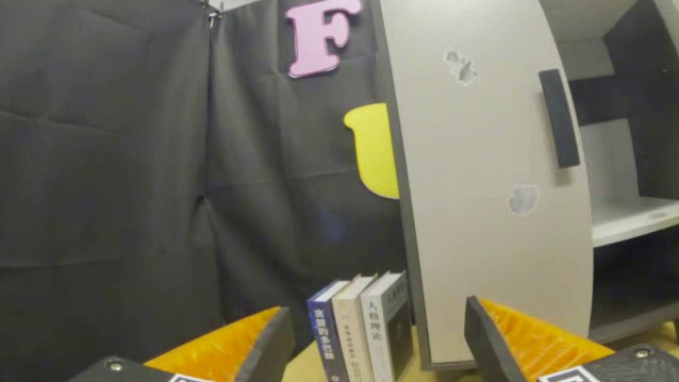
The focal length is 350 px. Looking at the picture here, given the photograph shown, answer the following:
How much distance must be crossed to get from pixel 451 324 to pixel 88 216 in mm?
848

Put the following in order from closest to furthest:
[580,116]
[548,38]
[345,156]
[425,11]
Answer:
[548,38] → [425,11] → [580,116] → [345,156]

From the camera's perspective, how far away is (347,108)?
1030mm

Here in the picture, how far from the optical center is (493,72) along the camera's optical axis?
1.422ft

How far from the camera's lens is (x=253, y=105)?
1.128 metres

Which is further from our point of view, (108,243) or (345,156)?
(345,156)

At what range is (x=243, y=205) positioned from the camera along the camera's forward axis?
3.687ft

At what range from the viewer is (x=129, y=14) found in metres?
0.798

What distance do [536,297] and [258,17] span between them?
133.4cm

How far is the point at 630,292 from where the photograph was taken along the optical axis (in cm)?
51.3

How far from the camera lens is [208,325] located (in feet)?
3.218

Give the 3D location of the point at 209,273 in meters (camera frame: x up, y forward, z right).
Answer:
(-0.320, 1.040, -0.428)

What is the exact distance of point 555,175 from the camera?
41.3 cm

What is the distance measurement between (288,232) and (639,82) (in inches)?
42.92

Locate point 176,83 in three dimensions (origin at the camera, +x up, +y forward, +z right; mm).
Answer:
(389, 1011, -567)

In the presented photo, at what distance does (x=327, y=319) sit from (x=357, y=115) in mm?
677

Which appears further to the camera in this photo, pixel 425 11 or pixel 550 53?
pixel 425 11

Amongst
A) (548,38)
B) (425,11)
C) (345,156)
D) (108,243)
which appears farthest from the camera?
(345,156)

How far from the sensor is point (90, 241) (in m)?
0.695

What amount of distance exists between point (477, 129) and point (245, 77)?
94.9 cm

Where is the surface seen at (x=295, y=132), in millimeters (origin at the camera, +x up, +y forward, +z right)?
(212, 1084, -146)

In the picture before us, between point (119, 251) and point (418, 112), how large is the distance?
837 millimetres
